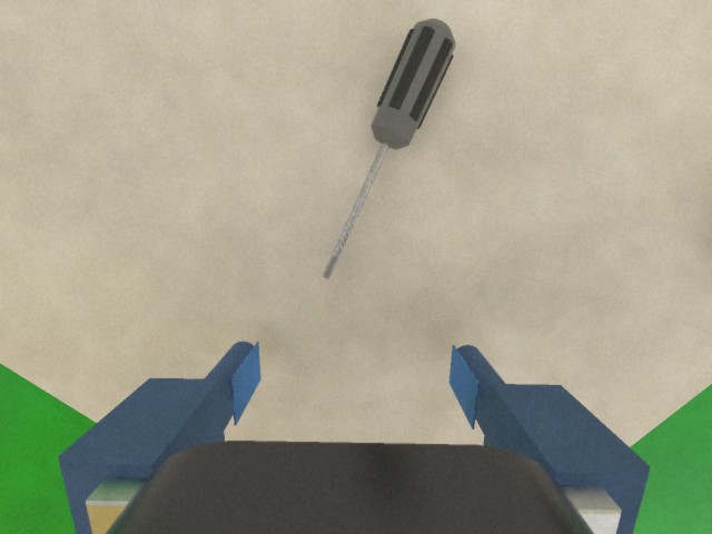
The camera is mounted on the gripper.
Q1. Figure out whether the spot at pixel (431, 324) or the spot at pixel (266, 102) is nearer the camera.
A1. That's the spot at pixel (266, 102).

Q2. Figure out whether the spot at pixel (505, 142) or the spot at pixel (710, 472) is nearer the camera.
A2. That's the spot at pixel (505, 142).

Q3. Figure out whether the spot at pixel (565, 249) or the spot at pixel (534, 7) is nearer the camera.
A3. That's the spot at pixel (534, 7).

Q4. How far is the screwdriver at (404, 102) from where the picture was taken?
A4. Maybe 10.3 centimeters.

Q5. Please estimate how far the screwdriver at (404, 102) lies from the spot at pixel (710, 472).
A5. Looks like 25.1 centimeters.

